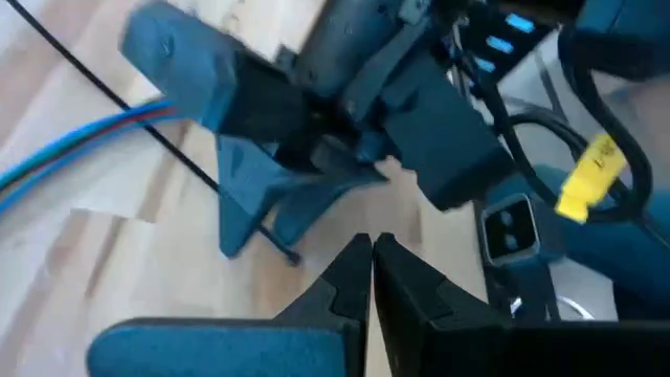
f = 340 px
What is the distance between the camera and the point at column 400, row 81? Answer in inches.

Roughly 5.7in.

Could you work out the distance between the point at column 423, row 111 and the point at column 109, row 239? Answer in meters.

Roughly 0.189m.

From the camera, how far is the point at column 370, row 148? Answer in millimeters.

Roughly 163mm.

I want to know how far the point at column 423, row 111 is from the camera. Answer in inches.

Roughly 5.6in.

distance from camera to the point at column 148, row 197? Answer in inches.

Roughly 8.5in.

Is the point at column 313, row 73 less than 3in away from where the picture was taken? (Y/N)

N.

